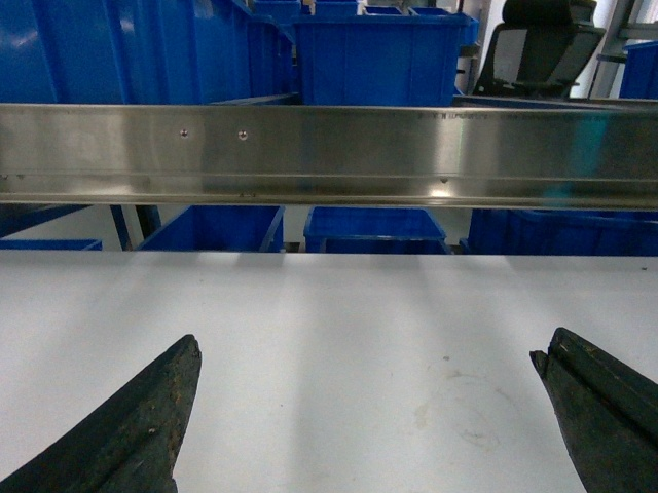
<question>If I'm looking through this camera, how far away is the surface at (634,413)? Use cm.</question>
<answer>7.4 cm.</answer>
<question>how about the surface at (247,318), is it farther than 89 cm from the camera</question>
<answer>Nope.</answer>
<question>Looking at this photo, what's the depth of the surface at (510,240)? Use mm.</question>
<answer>861 mm.</answer>
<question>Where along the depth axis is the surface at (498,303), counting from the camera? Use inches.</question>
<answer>17.4 in.</answer>
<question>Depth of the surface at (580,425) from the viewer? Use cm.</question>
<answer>8.8 cm.</answer>
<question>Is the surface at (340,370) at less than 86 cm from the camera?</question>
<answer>Yep.</answer>
